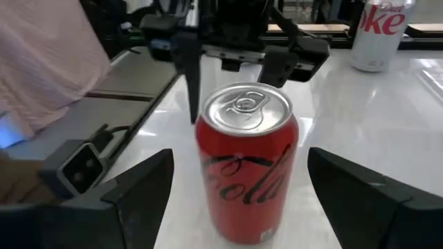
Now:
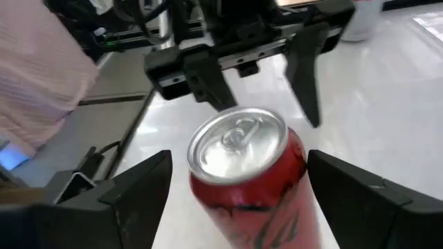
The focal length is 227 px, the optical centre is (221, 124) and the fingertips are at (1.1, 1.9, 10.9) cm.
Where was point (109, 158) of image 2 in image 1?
[118, 139]
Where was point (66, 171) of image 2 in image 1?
[76, 140]
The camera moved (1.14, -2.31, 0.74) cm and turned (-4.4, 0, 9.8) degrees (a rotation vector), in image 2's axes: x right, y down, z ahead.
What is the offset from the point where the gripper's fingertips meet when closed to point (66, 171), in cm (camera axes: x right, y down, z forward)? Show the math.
Match in image 1: (76, 140)
Lens distortion: small
With the camera's turn undone = (76, 140) rotated by (4.4, 0, -9.8) degrees = (80, 147)
Disparity in y = 147 - 171 = -24 px
Pixels from centre = 147 - 124 = 23 px
Depth = (focal length × move down - pixels from centre × move ahead) / disparity = (227 × (-2.31) - 23 × 0.74) / (-24) = (-524.37 - 17.02) / (-24) = -541.39 / (-24) = 22.6 cm
Right of the camera ≈ -15.7 cm
Down from the camera ≈ 4.7 cm
From the fingertips = (right, down, depth) - fingertips = (-15.7, 4.7, 22.6) - (1.1, 1.9, 10.9) = (-16.8, 2.8, 11.7) cm
If I closed now, would that point be between the fingertips? no
